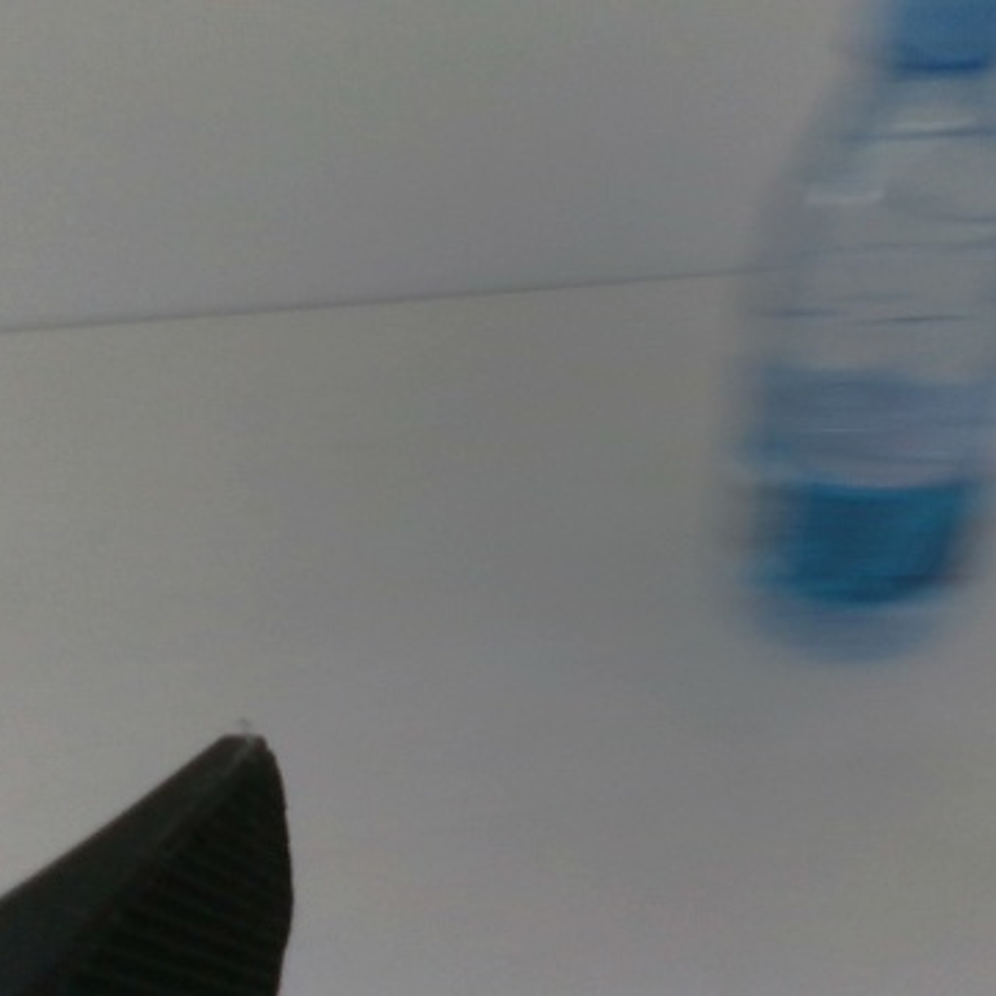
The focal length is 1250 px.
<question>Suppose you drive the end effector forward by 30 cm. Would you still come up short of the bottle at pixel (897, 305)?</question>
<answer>No.</answer>
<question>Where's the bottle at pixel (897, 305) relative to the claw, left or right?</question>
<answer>Right.</answer>
